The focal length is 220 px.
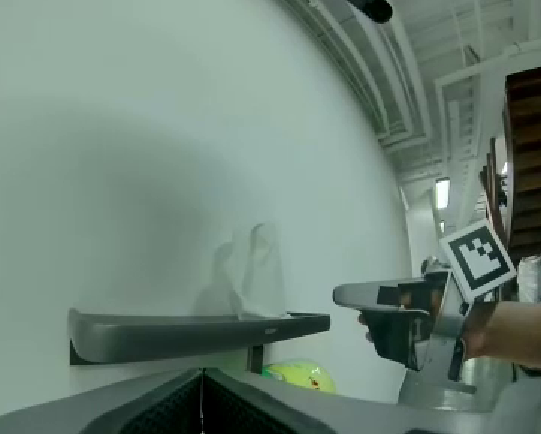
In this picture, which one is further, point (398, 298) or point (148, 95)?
point (148, 95)

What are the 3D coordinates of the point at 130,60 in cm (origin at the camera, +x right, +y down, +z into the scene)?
(-16.4, -21.7, 23.8)

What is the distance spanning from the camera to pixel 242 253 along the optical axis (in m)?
0.31

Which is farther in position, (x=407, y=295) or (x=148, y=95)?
(x=148, y=95)

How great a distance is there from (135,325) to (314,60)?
4.308 feet

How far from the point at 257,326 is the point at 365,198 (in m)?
0.95

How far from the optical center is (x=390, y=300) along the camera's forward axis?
0.700ft

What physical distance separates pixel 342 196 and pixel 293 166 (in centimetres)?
30.2

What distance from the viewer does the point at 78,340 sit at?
0.250ft

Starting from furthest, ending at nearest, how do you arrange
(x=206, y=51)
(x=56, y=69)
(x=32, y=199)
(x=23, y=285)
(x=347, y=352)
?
(x=347, y=352), (x=206, y=51), (x=56, y=69), (x=32, y=199), (x=23, y=285)

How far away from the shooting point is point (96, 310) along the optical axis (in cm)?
14.1

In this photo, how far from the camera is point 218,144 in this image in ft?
1.07

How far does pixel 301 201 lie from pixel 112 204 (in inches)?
14.71

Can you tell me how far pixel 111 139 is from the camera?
193mm

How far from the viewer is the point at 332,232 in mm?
595

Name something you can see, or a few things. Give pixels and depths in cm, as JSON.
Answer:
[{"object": "dark shelf", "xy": [168, 331], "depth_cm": 10.7}]

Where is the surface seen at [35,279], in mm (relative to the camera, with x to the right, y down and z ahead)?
(-179, 42, 108)

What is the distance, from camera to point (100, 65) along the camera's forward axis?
20.1cm
